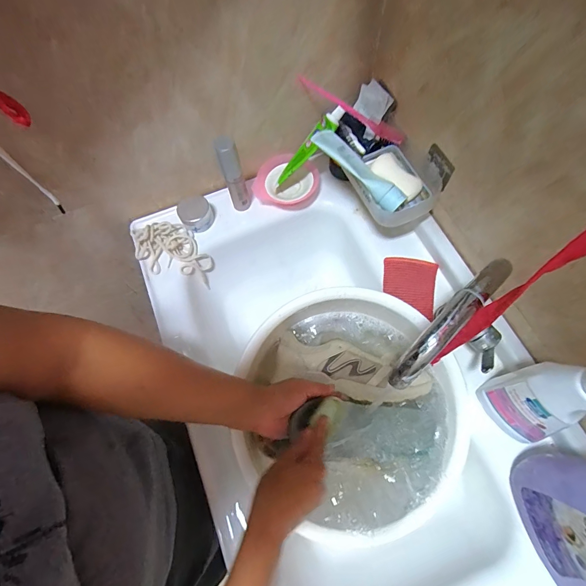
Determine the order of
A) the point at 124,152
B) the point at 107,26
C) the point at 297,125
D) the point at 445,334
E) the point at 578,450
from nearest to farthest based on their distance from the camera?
the point at 445,334, the point at 107,26, the point at 578,450, the point at 124,152, the point at 297,125

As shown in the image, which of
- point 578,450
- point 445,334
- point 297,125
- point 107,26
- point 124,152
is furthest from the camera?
point 297,125

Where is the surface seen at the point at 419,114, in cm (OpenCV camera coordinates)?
(19.0, -26.8, 52.8)

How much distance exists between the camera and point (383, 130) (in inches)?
23.46

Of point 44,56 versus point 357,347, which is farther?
point 357,347

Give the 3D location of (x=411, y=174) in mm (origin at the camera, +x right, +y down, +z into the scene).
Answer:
(186, -187, 554)

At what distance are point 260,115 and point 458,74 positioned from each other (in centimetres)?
29.9

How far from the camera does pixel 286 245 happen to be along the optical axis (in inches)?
27.83

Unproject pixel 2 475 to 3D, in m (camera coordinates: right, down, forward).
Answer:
(-0.187, 0.118, 0.226)

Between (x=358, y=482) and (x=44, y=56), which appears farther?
(x=358, y=482)

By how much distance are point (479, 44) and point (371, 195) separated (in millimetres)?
212

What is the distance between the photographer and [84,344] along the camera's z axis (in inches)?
12.75

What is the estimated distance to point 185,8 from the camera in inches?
16.25

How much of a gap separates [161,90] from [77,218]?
0.274m

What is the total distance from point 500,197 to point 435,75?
189 millimetres

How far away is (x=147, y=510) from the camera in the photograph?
0.342 metres

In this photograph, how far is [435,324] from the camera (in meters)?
0.329

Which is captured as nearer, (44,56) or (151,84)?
(44,56)

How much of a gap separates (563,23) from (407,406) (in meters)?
0.477

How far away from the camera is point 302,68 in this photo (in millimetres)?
544

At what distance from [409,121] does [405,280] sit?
0.253 meters

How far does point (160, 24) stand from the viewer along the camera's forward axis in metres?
0.418

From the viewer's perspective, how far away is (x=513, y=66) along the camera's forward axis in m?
0.364
